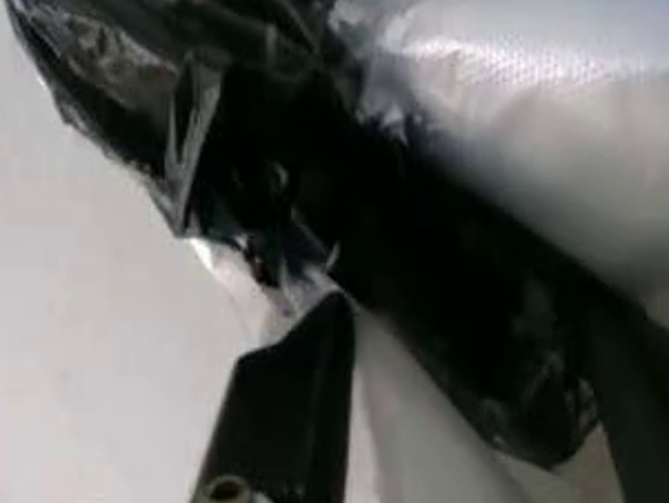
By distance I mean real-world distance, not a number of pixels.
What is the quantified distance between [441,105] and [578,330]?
0.038 m

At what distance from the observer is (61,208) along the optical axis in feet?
0.617

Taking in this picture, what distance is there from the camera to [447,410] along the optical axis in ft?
0.421

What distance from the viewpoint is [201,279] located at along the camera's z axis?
176mm

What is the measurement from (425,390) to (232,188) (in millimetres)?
43

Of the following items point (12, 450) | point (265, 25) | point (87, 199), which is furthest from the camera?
point (12, 450)

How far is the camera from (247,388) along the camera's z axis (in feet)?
0.367

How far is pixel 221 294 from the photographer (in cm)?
17.5

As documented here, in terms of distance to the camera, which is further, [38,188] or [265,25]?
[38,188]

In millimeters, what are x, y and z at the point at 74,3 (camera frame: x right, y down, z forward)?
(-40, -29, 118)

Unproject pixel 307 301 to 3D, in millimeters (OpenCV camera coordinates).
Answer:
(-5, 7, 136)

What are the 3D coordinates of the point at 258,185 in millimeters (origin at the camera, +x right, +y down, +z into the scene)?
(-13, -8, 124)

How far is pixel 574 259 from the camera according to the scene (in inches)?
4.85

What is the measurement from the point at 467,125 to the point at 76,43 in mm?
63

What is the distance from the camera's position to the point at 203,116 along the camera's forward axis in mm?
114

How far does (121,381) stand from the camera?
0.205m

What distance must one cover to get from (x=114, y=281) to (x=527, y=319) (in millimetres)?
111

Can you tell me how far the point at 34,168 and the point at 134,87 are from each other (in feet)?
0.267

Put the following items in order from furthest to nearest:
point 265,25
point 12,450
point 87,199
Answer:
point 12,450
point 87,199
point 265,25

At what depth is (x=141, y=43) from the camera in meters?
0.115

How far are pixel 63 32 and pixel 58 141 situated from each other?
0.064 meters

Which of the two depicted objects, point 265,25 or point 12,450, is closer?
point 265,25
